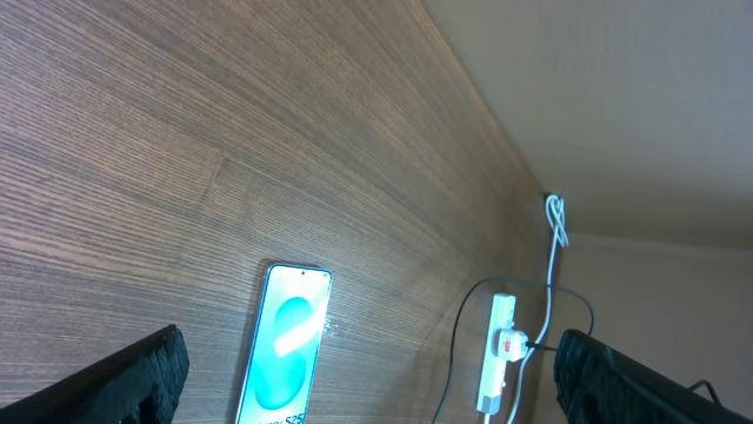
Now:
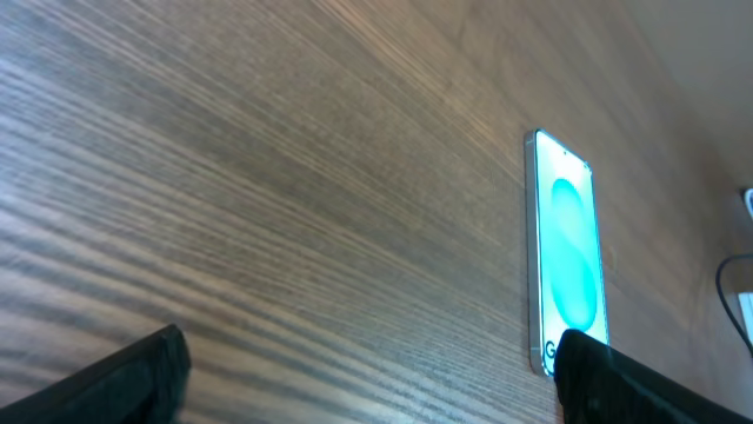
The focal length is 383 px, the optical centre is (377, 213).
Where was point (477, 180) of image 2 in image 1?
[196, 332]
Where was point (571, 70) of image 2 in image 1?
[350, 169]
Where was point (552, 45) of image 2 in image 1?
[331, 152]
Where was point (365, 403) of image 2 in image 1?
out of view
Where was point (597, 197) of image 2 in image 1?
[344, 283]
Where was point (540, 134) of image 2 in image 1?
[276, 268]
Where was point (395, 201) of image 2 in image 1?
hidden
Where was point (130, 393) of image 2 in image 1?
on the gripper
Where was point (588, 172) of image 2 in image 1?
[328, 279]
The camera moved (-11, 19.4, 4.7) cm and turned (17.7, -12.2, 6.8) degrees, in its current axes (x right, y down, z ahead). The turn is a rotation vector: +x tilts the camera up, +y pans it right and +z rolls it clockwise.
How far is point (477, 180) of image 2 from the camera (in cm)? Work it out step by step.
In image 1: (196, 332)
Lens distortion: small
Corrected for the turn = (196, 332) rotated by (-17.7, 12.2, -6.8) degrees = (291, 484)
Disparity in y = 484 - 180 = 304 px
Pixels from centre = 484 - 213 = 271 px
Depth = (focal length · move down - pixels from centre · move ahead) / disparity = (383 · 19.4 - 271 · 4.7) / 304 = (7430.2 - 1273.7) / 304 = 6156.5 / 304 = 20.3 cm
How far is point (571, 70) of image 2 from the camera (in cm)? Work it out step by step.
In image 1: (350, 169)
Lens distortion: small
Corrected for the turn = (350, 169) rotated by (-17.7, 12.2, -6.8) degrees = (435, 287)
Disparity in y = 287 - 70 = 217 px
Pixels from centre = 287 - 213 = 74 px
Depth = (focal length · move down - pixels from centre · move ahead) / disparity = (383 · 19.4 - 74 · 4.7) / 217 = (7430.2 - 347.8) / 217 = 7082.4 / 217 = 32.6 cm
